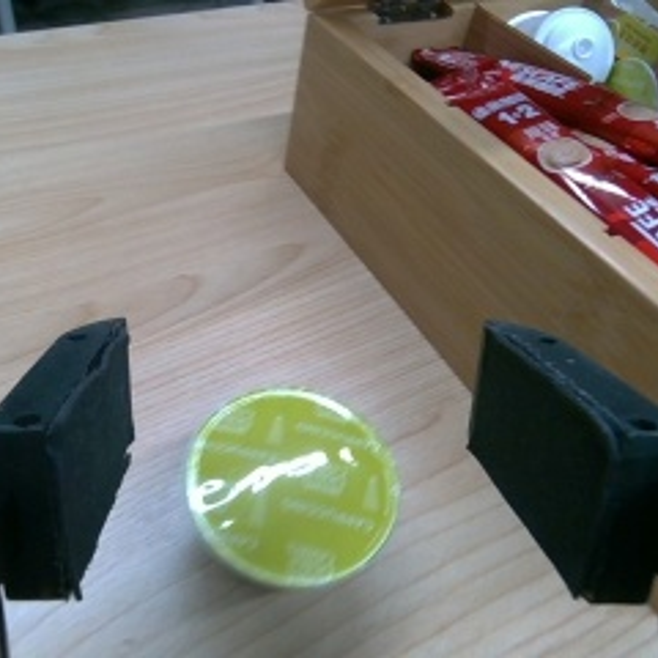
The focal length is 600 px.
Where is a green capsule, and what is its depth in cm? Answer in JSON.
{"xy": [291, 486], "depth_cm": 14.3}
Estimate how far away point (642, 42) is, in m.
0.27
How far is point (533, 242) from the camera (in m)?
0.17
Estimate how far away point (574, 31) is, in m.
0.24
